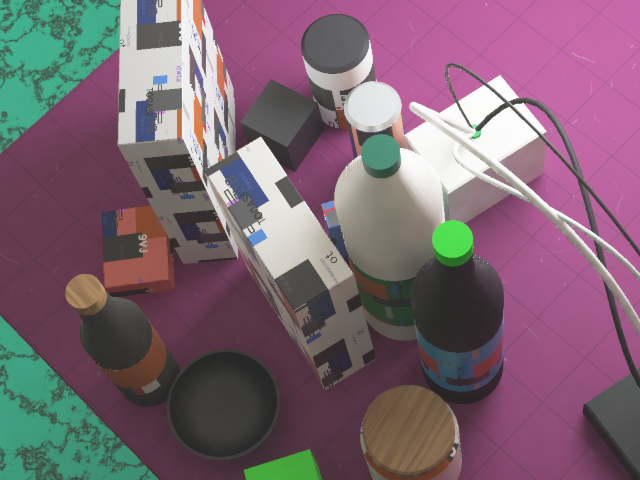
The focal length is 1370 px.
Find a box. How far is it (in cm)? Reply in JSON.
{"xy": [136, 253], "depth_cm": 134.7}
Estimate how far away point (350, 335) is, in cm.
121.5
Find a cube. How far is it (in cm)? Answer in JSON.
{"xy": [284, 123], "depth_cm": 135.3}
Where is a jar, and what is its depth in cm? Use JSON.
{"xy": [411, 436], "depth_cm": 115.2}
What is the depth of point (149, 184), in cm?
120.0
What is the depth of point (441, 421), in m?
1.154
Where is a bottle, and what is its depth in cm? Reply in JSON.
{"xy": [388, 228], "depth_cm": 108.6}
